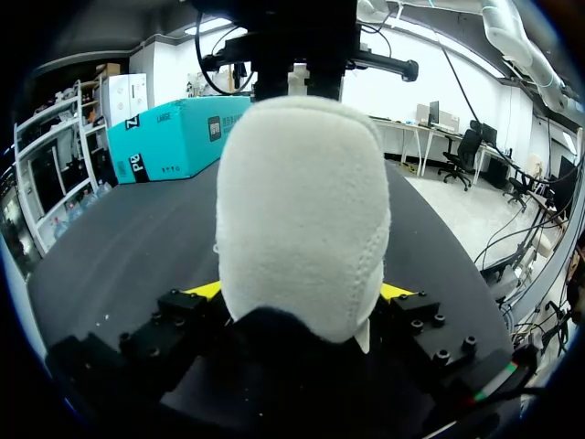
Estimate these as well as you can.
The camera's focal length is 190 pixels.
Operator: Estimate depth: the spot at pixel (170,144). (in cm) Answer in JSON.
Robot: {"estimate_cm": 28.8}
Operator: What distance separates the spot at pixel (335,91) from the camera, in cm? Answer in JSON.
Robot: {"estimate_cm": 10.3}
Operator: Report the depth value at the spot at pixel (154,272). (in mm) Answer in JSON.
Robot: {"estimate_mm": 137}
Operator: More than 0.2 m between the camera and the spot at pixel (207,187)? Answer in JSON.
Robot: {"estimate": true}
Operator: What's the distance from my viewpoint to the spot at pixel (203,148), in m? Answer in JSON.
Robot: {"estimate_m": 0.357}
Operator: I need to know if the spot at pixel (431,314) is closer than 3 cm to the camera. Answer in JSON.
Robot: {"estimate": false}
